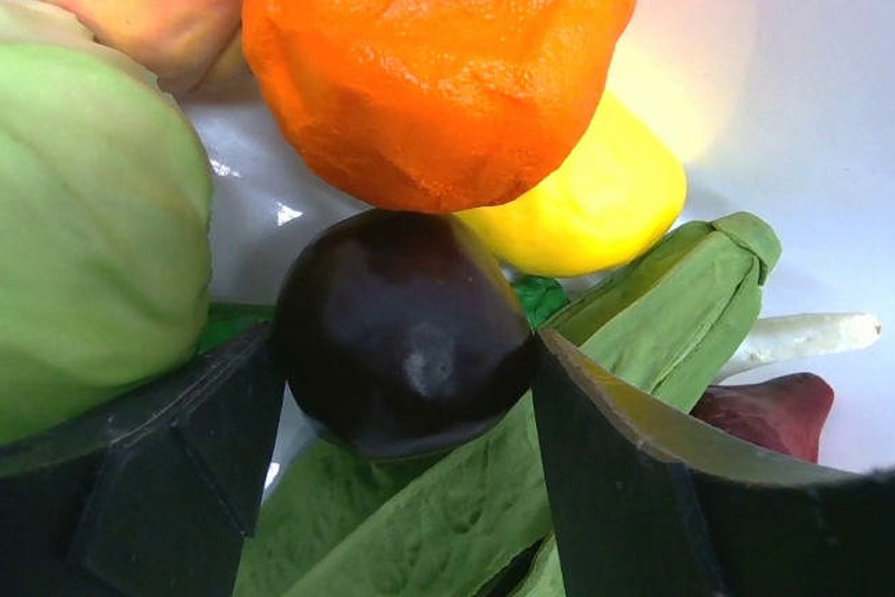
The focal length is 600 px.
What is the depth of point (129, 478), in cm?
7.4
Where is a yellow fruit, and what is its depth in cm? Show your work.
Location: (586, 222)
Edges: (511, 265), (661, 141)
Apparent span = sqrt((661 - 511)^2 + (265 - 141)^2) = 195 px
Real span ≈ 5.9 cm
Distance = focal length * real span / apparent span = 600 * 5.9 / 195 = 18.2 cm
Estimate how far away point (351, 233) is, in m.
0.138
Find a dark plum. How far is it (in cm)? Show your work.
Location: (402, 344)
Edges: (346, 220), (451, 448)
Apparent span = sqrt((451 - 346)^2 + (448 - 220)^2) = 251 px
Real span ≈ 5.7 cm
Distance = focal length * real span / apparent span = 600 * 5.7 / 251 = 13.6 cm
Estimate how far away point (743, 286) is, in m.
0.175
